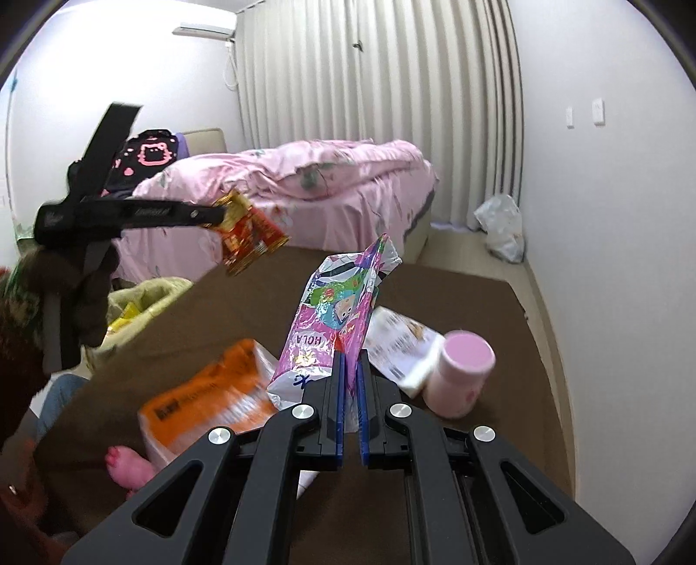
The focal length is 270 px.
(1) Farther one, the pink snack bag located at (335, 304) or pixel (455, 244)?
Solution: pixel (455, 244)
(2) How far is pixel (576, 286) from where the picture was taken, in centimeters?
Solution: 76.2
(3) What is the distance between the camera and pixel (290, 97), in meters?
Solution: 2.074
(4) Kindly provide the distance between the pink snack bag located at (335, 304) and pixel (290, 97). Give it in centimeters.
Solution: 277.0
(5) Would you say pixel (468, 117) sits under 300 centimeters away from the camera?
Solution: Yep.
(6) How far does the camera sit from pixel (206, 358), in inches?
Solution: 10.7
